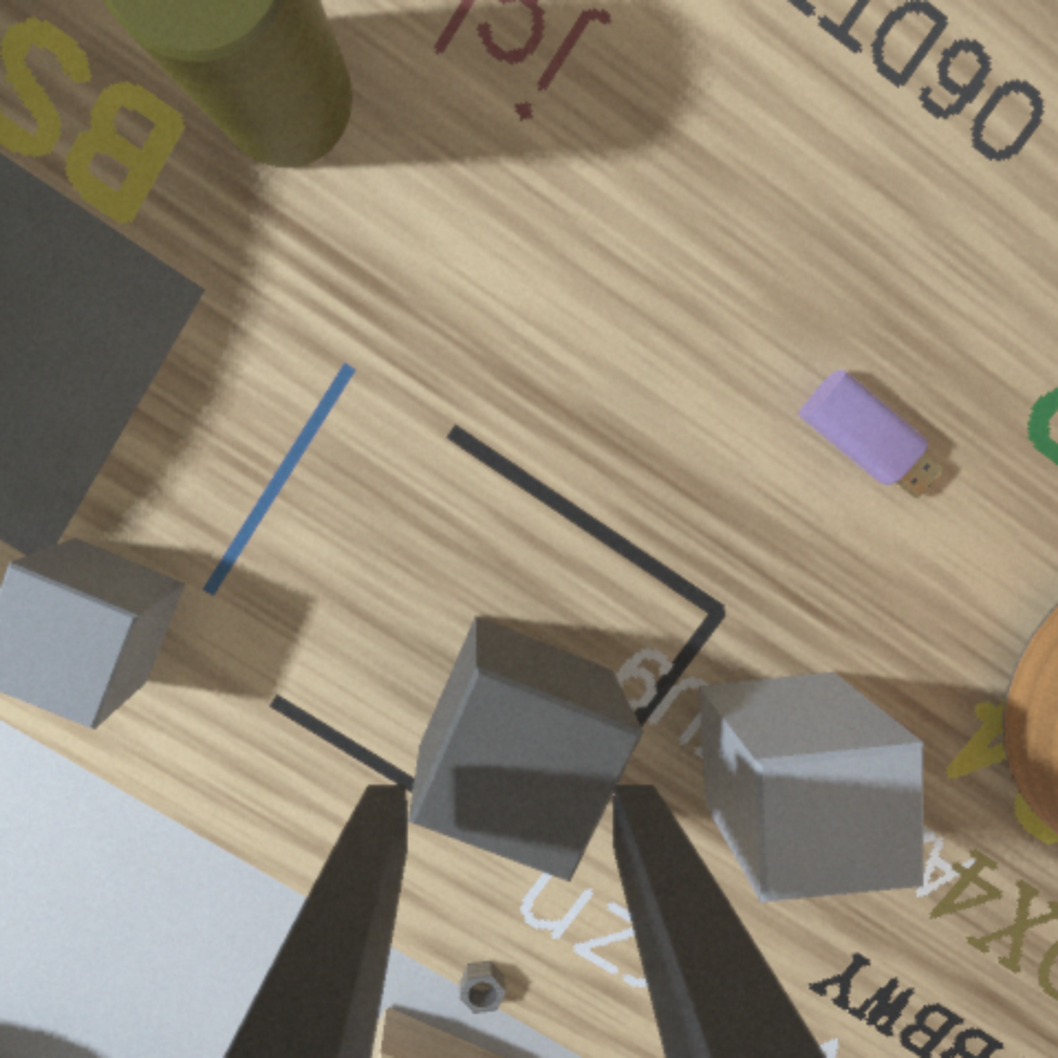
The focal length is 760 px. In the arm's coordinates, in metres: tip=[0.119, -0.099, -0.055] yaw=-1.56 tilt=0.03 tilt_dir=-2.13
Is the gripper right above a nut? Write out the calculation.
Nut: at (483, 997)
Going straight down, the gripper lands at: (507, 783)
Gap right in the image ≈ -0.004 m
Gap up in the image ≈ -0.073 m
Image right, in the arm's axes = (cos(yaw), sin(yaw)) = (cos(-1.56), sin(-1.56)) = (0.011, -1.000)
Image up, in the arm's axes = (-sin(yaw), cos(yaw)) = (1.000, 0.011)
Move = gap right · image right + gap up · image up = -0.004 · (0.011, -1.000) + (-0.073) · (1.000, 0.011) = (-0.073, 0.003) m
Target = tip + move = (0.119, -0.099) + (-0.073, 0.003) = (0.046, -0.096) m
Length of the move = √((-0.073)² + 0.003²) = 0.073 m
Lined up (within 0.02 m)? 0.073 ≥ 0.02, so no
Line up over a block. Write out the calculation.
Block: at (523, 750)
Going straight down, the gripper lands at: (507, 783)
Gap right in the image ≈ 0.003 m
Gap up in the image ≈ 0.006 m
Image right, in the arm's axes = (cos(yaw), sin(yaw)) = (cos(-1.56), sin(-1.56)) = (0.011, -1.000)
Image up, in the arm's axes = (-sin(yaw), cos(yaw)) = (1.000, 0.011)
Move = gap right · image right + gap up · image up = 0.003 · (0.011, -1.000) + 0.006 · (1.000, 0.011) = (0.006, -0.003) m
Target = tip + move = (0.119, -0.099) + (0.006, -0.003) = (0.125, -0.102) m
Length of the move = √(0.006² + (-0.003)²) = 0.007 m
Lined up already (within 0.02 m)? 0.007 < 0.02, so yes
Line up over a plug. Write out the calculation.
Plug: at (871, 433)
Going straight down, the gripper lands at: (507, 783)
Gap right in the image ≈ 0.075 m
Gap up in the image ≈ 0.061 m
Image right, in the arm's axes = (cos(yaw), sin(yaw)) = (cos(-1.56), sin(-1.56)) = (0.011, -1.000)
Image up, in the arm's axes = (-sin(yaw), cos(yaw)) = (1.000, 0.011)
Move = gap right · image right + gap up · image up = 0.075 · (0.011, -1.000) + 0.061 · (1.000, 0.011) = (0.062, -0.074) m
Target = tip + move = (0.119, -0.099) + (0.062, -0.074) = (0.181, -0.173) m
Length of the move = √(0.062² + (-0.074)²) = 0.097 m
Lined up already (within 0.02 m)? 0.097 ≥ 0.02, so no
